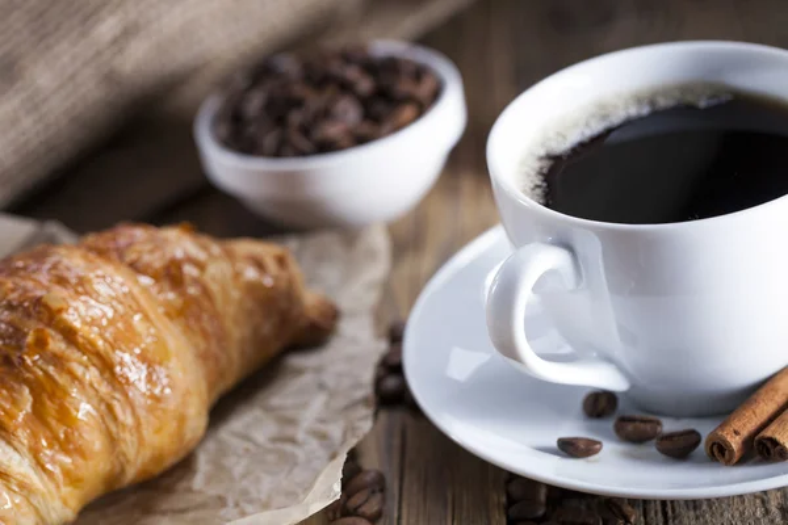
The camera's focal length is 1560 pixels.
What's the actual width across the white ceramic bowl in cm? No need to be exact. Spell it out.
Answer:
eight centimetres
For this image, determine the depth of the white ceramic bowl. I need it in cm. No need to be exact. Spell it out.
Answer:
forty-nine centimetres
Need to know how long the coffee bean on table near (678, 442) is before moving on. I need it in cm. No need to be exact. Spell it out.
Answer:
one centimetre
